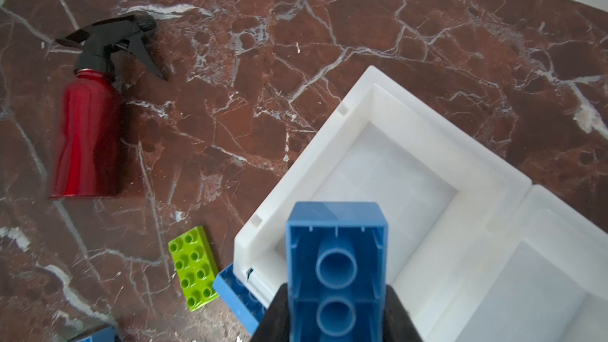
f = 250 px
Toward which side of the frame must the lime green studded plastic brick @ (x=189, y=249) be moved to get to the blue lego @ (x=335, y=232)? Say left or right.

Right.

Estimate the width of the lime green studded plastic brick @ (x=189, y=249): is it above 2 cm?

Yes.

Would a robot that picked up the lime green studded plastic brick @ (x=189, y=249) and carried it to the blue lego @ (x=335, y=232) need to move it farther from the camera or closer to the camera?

Closer.

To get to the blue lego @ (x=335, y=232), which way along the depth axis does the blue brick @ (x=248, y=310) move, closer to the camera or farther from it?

Closer.

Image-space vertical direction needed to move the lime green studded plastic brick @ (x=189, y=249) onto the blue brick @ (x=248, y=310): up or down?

Down.

